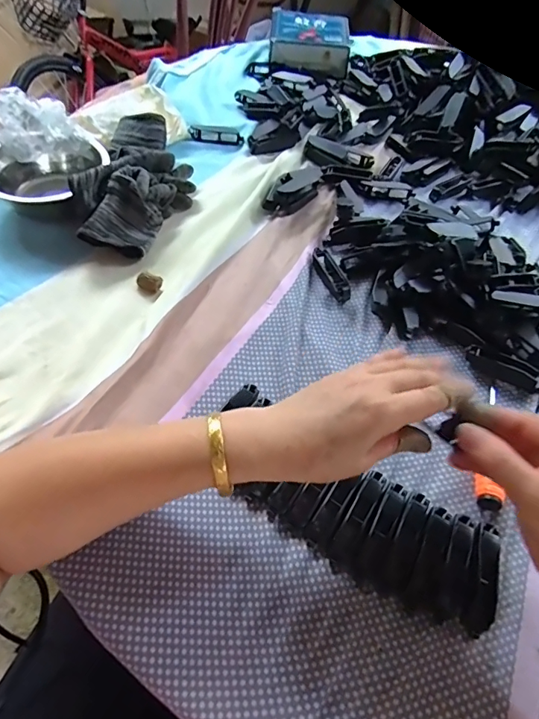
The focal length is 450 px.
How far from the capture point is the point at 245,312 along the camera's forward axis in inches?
17.70

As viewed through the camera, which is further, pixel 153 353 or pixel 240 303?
pixel 240 303

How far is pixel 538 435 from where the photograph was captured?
0.271 m

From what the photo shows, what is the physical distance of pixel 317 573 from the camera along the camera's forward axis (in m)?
0.322

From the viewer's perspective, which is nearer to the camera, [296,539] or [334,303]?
[296,539]

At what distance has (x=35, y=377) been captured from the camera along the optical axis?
1.307ft

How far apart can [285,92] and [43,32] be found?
1.782 meters

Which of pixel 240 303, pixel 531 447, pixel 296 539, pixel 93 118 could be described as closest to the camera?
pixel 531 447

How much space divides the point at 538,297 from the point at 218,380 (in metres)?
0.338

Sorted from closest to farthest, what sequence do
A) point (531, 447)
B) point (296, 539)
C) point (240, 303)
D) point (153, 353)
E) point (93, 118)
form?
point (531, 447) < point (296, 539) < point (153, 353) < point (240, 303) < point (93, 118)

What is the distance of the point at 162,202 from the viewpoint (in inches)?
20.45

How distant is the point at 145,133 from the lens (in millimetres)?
571

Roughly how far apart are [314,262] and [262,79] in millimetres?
491

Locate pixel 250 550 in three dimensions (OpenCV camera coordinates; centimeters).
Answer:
(-1.3, 13.7, 32.7)

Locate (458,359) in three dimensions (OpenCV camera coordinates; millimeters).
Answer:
(188, 0, 443)

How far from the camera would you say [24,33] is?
1.821m

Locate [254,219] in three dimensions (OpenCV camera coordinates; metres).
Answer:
(-0.018, -0.171, 0.540)

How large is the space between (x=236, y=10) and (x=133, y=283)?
1431 millimetres

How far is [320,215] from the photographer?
1.832ft

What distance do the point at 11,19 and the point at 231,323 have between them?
7.046ft

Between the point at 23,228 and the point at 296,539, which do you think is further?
the point at 23,228

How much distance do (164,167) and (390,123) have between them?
37.4 cm

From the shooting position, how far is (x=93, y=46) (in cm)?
194.9
